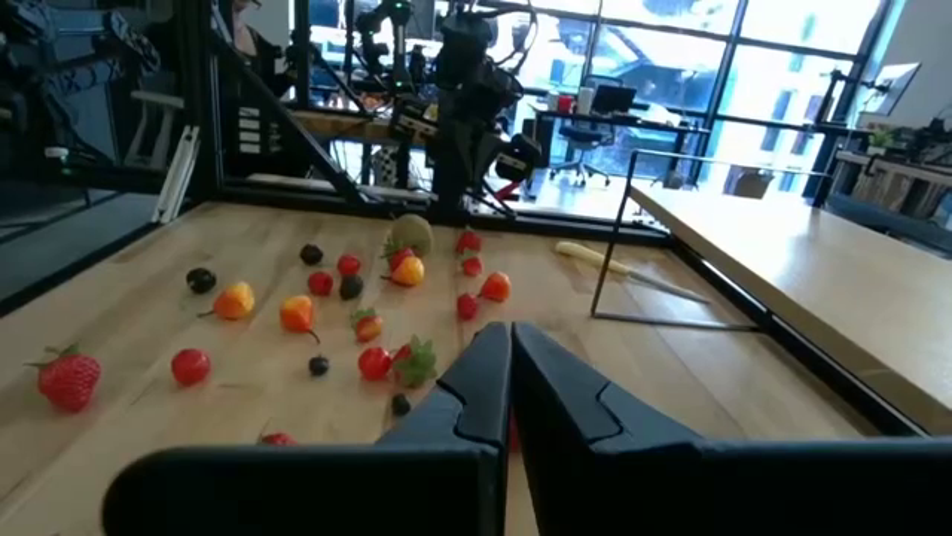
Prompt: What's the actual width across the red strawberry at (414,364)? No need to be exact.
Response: Something like 3cm.

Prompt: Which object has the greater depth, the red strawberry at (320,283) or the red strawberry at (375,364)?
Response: It would be the red strawberry at (320,283).

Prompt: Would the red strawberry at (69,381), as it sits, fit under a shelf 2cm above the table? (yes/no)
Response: no

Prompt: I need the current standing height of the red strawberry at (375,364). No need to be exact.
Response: Its top is 2cm up.

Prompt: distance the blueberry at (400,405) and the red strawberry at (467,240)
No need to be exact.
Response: Around 33cm.

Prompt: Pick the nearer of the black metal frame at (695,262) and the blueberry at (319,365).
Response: The nearer one is the blueberry.

